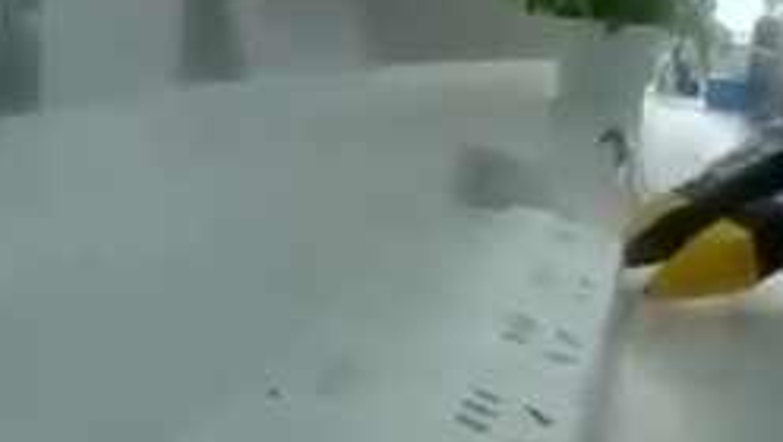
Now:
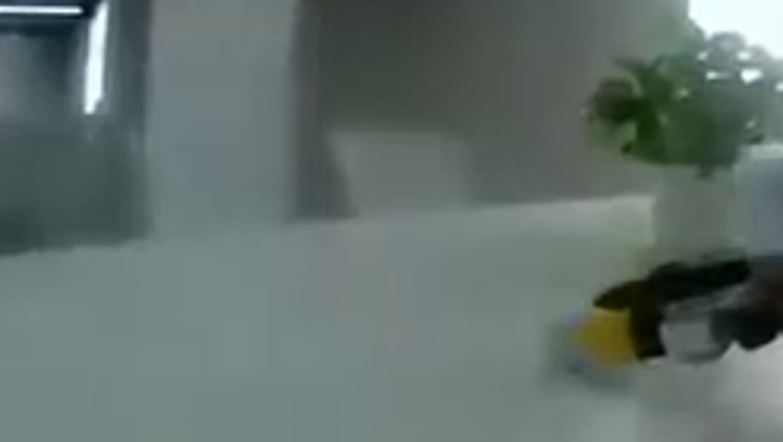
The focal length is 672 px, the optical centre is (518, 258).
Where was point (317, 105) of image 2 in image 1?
out of view
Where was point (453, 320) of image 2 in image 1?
[364, 153]
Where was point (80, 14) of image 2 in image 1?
out of view
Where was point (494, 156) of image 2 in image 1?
[393, 21]
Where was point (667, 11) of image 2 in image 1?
out of view
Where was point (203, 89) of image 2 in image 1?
out of view
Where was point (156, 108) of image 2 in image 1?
out of view
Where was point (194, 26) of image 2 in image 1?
out of view
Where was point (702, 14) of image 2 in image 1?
out of view
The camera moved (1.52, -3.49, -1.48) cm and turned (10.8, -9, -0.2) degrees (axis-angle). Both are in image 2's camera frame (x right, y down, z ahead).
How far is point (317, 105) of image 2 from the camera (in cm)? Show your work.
Same point in image 1: out of view, so can't triangulate
Depth by eye ≈ 351.8 cm
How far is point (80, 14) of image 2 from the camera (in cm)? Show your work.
Same point in image 1: out of view, so can't triangulate
Depth by eye ≈ 375.7 cm
